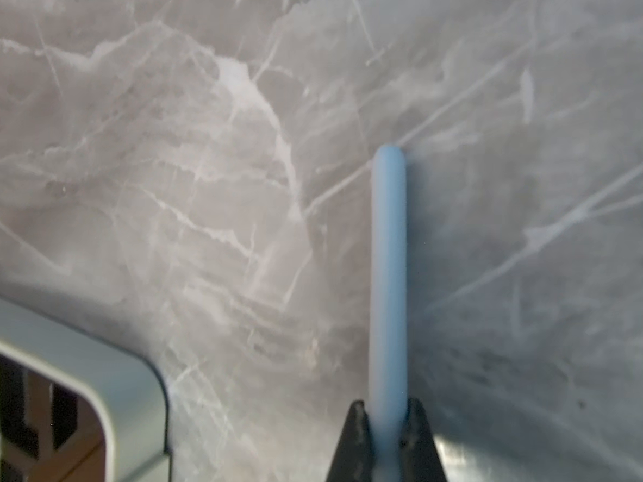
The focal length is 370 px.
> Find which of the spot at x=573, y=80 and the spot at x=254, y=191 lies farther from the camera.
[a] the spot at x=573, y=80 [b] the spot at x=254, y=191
[b]
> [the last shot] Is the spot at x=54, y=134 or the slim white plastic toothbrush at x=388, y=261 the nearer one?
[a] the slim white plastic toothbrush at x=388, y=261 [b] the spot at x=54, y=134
[a]
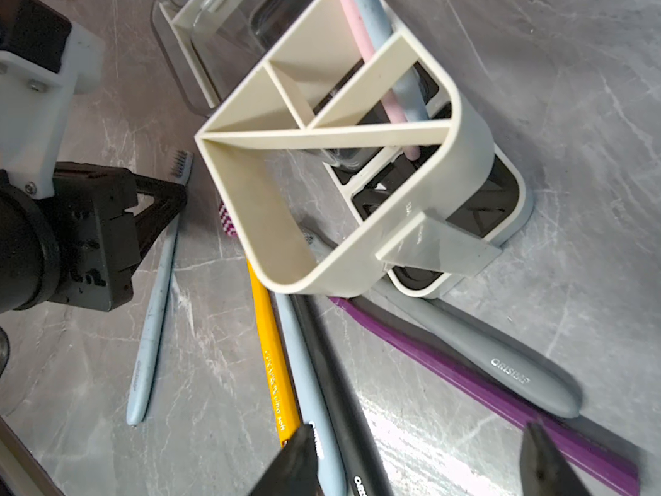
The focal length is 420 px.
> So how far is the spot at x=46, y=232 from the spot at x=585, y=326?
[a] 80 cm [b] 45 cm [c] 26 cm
[c]
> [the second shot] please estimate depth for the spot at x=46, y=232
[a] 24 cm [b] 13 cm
[a]
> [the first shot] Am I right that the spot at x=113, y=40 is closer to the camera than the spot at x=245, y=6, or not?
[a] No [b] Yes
[a]
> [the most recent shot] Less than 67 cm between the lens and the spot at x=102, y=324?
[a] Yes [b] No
[a]
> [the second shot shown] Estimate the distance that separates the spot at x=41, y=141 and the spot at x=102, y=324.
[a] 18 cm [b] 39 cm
[a]
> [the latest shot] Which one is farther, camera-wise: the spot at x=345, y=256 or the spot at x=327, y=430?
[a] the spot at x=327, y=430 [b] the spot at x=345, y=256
[a]
